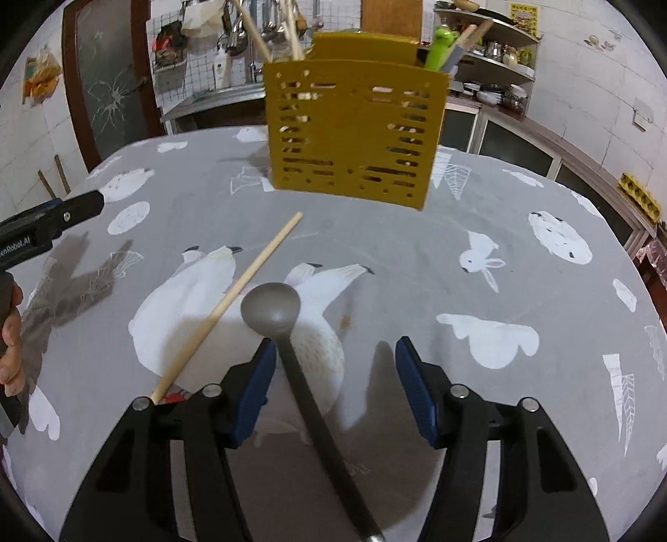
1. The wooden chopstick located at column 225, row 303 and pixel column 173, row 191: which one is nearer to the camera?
the wooden chopstick located at column 225, row 303
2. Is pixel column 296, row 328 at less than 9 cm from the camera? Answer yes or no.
no
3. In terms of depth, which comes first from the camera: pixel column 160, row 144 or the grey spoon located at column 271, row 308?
the grey spoon located at column 271, row 308
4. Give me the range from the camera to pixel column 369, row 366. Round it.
13 cm
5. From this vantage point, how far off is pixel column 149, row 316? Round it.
14 cm
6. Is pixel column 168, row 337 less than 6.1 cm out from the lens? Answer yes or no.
no
